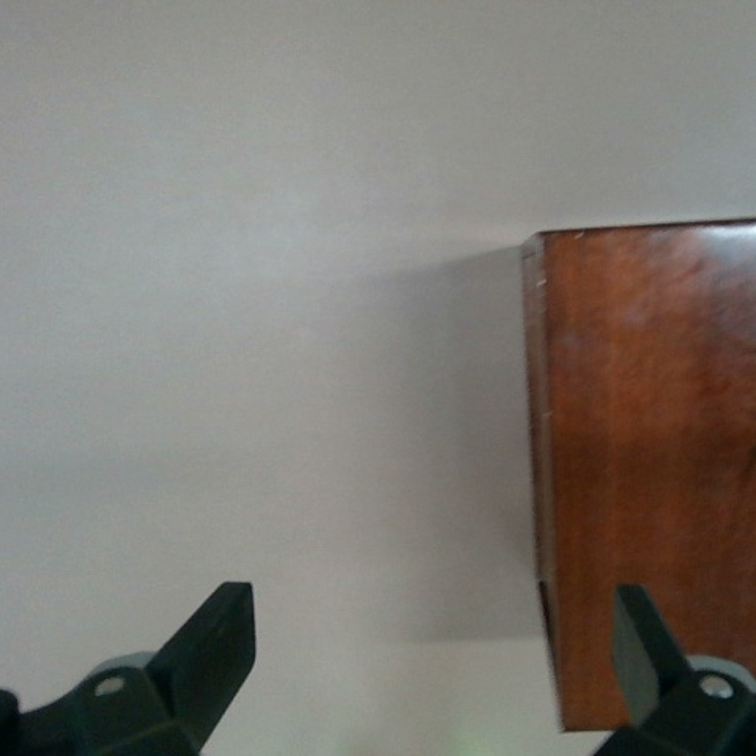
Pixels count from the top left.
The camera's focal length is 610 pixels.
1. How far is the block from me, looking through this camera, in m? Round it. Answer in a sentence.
Its depth is about 0.38 m.
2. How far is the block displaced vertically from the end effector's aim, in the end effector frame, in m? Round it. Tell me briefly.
0.05 m up in the wrist view.
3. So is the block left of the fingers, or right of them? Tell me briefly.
Right, as far as I can tell.
